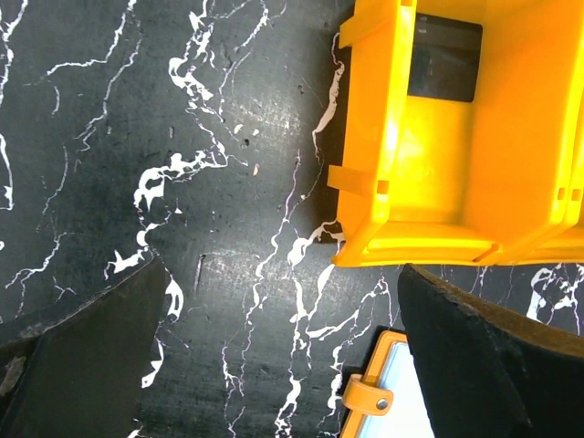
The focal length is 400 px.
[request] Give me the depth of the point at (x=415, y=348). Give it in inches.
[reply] 5.1 inches or so.
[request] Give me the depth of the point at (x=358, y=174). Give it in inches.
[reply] 8.5 inches or so.
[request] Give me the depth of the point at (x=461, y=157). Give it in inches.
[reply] 11.4 inches or so.
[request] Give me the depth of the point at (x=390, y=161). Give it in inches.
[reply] 7.7 inches or so.
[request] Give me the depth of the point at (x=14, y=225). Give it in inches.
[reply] 9.0 inches or so.
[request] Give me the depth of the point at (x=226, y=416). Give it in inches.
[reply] 11.2 inches or so.
